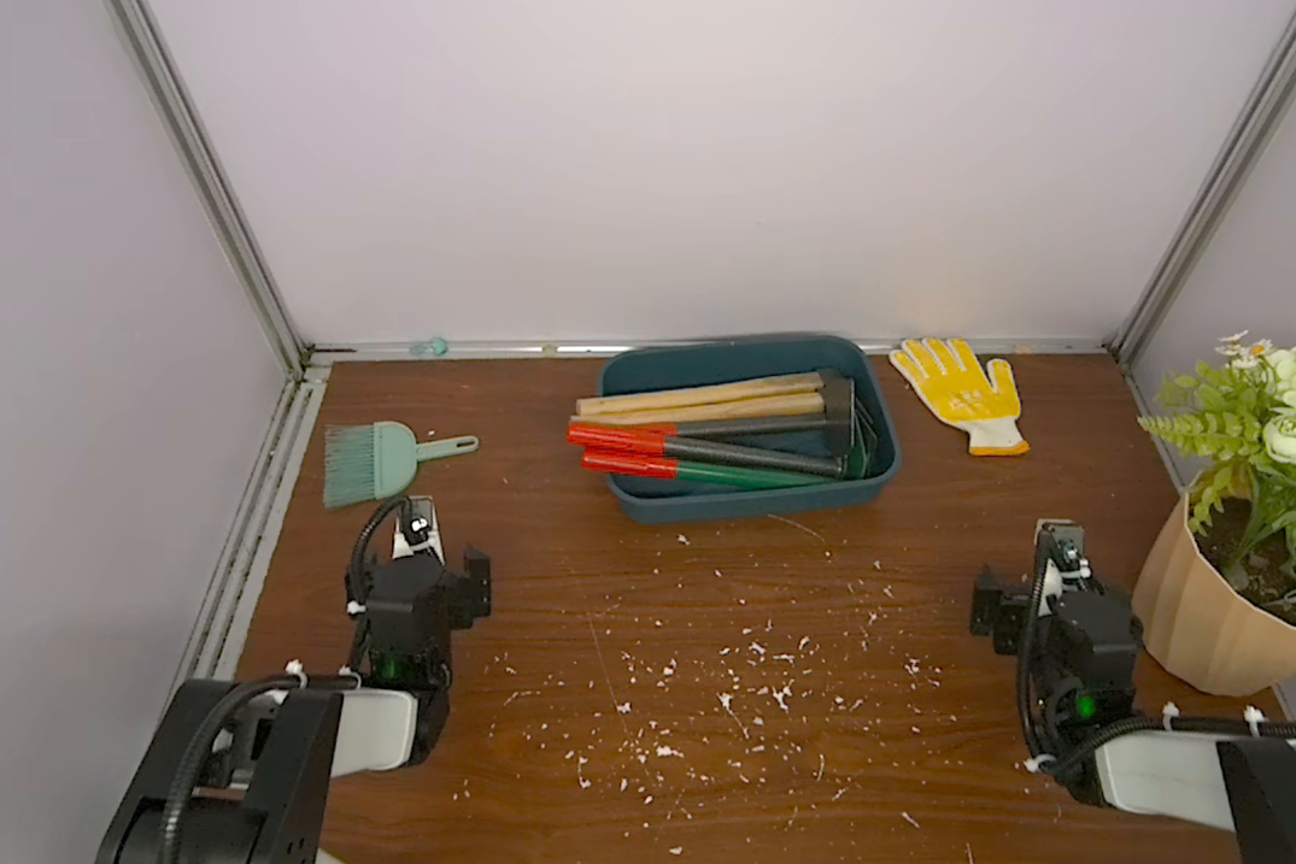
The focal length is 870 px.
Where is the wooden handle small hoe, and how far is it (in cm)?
(836, 398), 113.5 cm
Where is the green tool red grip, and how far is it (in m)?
(613, 465), 0.995 m
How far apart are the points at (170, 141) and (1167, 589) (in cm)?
116.1
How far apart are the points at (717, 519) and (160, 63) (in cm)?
78.4
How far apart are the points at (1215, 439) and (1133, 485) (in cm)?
35.9
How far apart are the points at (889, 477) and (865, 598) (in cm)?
14.1
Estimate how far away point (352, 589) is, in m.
0.855
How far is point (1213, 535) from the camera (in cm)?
85.0
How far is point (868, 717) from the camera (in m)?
0.896
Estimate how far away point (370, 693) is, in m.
0.634
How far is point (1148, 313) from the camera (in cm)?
117.9
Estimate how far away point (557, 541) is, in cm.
102.9
